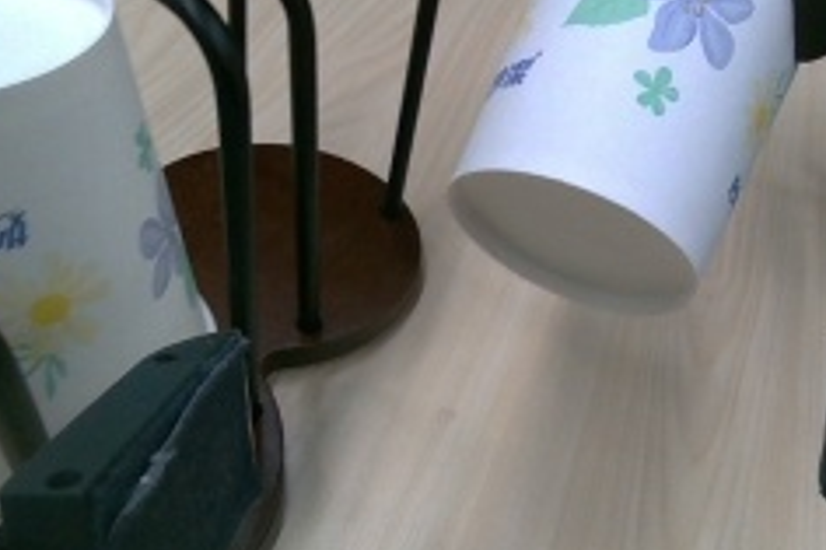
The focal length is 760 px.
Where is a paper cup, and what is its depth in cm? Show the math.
Position in the image: (649, 68)
Edges: (526, 30), (765, 130)
Size in the image = sqrt((765 - 526)^2 + (130 - 30)^2) = 259 px
True size ≈ 4.9 cm
Depth = focal length * true size / size in the image = 760 * 4.9 / 259 = 14.4 cm
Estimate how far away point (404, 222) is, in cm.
28.3
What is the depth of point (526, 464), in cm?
23.3
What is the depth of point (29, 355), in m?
0.120
